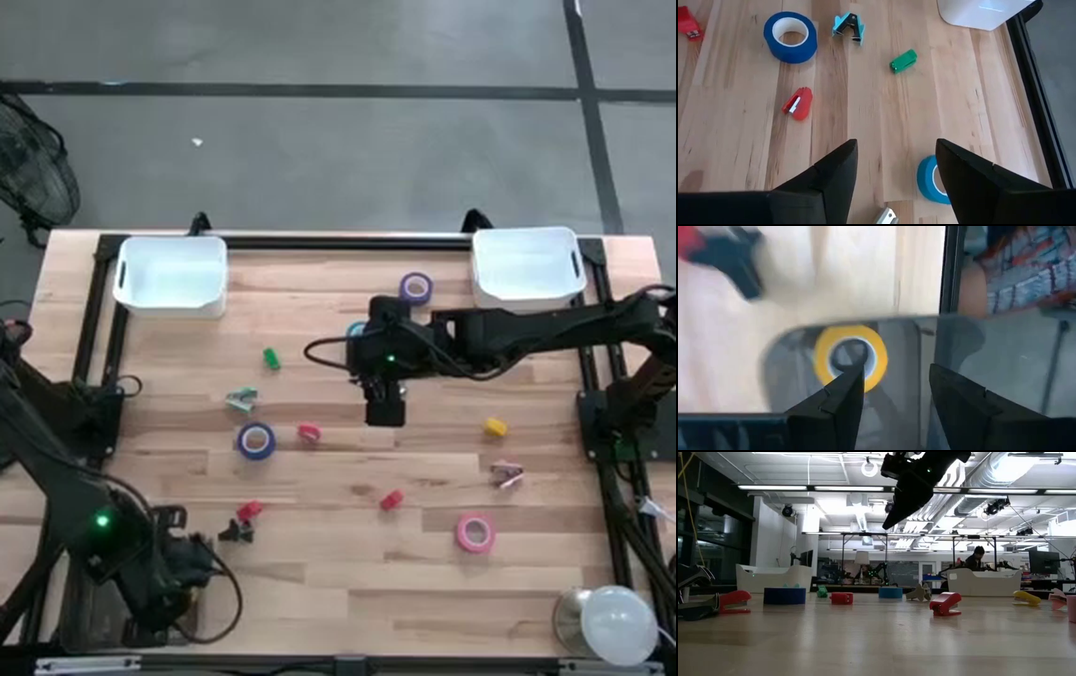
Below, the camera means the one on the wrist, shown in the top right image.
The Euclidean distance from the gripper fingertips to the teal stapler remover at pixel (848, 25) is 0.24 m.
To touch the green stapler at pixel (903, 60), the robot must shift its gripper 0.02 m right, 0.02 m up and 0.20 m forward.
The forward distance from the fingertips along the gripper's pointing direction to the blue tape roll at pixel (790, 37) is 0.20 m.
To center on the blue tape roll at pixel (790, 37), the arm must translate left.
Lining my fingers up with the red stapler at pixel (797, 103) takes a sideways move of 0.11 m left.
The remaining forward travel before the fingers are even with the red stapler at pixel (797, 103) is 0.13 m.
